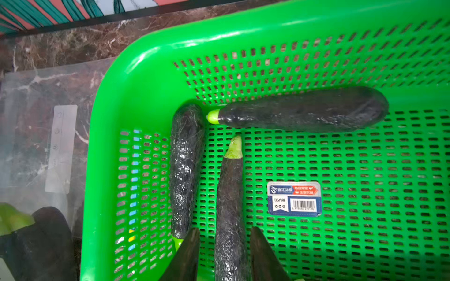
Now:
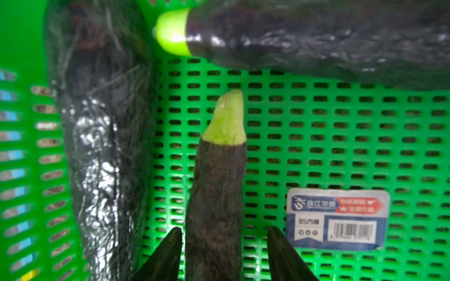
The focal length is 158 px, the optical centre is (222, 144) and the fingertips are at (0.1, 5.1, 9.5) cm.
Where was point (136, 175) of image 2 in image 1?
[196, 172]
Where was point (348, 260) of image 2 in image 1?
[304, 222]
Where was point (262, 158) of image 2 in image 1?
[253, 166]
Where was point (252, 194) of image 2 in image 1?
[249, 186]
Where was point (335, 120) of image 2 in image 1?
[287, 147]
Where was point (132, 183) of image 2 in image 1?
[194, 175]
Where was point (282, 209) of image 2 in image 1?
[265, 193]
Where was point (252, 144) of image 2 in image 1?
[248, 160]
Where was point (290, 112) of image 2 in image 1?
[264, 144]
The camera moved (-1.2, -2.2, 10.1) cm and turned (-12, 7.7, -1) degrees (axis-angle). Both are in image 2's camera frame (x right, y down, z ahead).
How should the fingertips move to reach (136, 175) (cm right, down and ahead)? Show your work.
Same point in image 1: (196, 172)
Lens distortion: small
Corrected for the turn = (196, 172) rotated by (12, -7.7, 1) degrees = (174, 138)
Shift in x = 174 - 136 = 38 px
Pixels from centre = 174 - 222 = -48 px
Depth = (focal length × move right - pixels from centre × move ahead) / shift = (158 × (-1.2) - (-48) × 10.1) / 38 = (-189.6 - (-484.8)) / 38 = 295.2 / 38 = 7.8 cm
Right of the camera = (x - centre x) × depth / focal length = (136 - 222) × 7.8 / 158 = -4.2 cm
Down from the camera = (y - centre y) × depth / focal length = (175 - 144) × 7.8 / 158 = 1.5 cm
From the fingertips = (right, down, depth) - fingertips = (-4.2, 1.5, 7.8) - (0.1, 5.1, 9.5) = (-4.3, -3.6, -1.7) cm
Between the fingers? no
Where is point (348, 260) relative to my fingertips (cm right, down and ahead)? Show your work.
Same point in image 1: (304, 222)
Lens distortion: small
Corrected for the turn = (304, 222) rotated by (12, -7.7, 1) degrees = (273, 182)
Shift in y = 182 - 260 = -78 px
Pixels from centre = 182 - 144 = 38 px
Depth = (focal length × move down - pixels from centre × move ahead) / shift = (158 × (-2.2) - 38 × 10.1) / (-78) = (-347.6 - 383.8) / (-78) = -731.4 / (-78) = 9.4 cm
Right of the camera ≈ 7.5 cm
Down from the camera ≈ 6.4 cm
From the fingertips = (right, down, depth) - fingertips = (7.5, 6.4, 9.4) - (0.1, 5.1, 9.5) = (7.4, 1.3, -0.1) cm
Between the fingers? no
